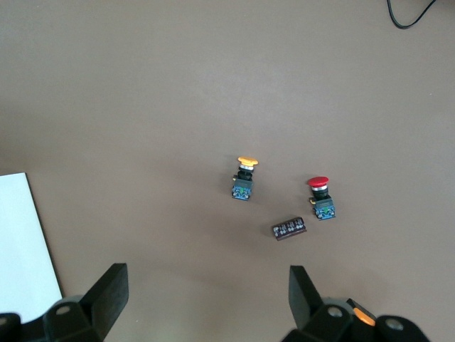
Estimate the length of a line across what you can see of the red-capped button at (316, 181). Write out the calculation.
True span: about 3.8 cm
Endpoints: (308, 183), (328, 180)
Span in pixels = sqrt((328 - 308)^2 + (183 - 180)^2) = 20 px
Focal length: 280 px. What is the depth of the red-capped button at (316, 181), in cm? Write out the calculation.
Depth = focal length * true span / span in pixels = 280 * 3.8 / 20 = 53.2 cm
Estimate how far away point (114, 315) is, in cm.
13.2
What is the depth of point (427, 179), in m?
0.525
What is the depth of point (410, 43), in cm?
49.2
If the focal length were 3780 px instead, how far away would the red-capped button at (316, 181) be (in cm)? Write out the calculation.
Depth = focal length * true span / span in pixels = 3780 * 3.8 / 20 = 718.2 cm
